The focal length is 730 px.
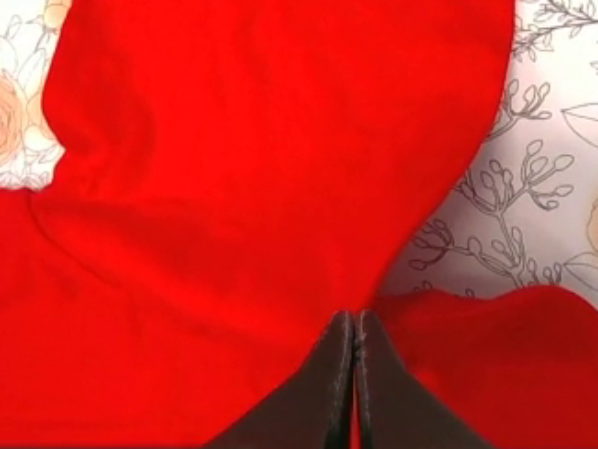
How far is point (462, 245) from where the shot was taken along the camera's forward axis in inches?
8.95

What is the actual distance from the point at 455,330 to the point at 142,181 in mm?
130

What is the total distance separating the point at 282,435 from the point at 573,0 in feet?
0.580

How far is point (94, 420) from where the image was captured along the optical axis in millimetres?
294

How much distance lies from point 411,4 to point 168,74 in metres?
0.094

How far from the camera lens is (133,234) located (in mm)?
275

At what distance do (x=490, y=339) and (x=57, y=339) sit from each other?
0.175 m

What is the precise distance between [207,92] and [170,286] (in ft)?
0.233

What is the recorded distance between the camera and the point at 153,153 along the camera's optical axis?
10.79 inches

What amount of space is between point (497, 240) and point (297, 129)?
0.078 metres

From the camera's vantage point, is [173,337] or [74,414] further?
[74,414]

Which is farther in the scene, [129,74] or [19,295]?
[19,295]

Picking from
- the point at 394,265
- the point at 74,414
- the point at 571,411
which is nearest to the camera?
the point at 571,411

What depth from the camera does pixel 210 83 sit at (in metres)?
0.263

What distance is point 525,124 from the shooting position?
217 millimetres

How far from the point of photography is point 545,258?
0.216 m

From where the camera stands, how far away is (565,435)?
208mm

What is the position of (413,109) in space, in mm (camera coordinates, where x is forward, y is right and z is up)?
(231, 37, 37)

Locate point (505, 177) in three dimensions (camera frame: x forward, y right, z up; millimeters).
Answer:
(221, 64, 15)

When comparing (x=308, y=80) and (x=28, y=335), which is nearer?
(x=308, y=80)

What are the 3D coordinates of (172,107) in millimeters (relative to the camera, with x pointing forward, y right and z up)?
(270, -46, 43)

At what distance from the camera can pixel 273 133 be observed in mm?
253

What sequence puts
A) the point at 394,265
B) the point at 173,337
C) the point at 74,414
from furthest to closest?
1. the point at 74,414
2. the point at 173,337
3. the point at 394,265
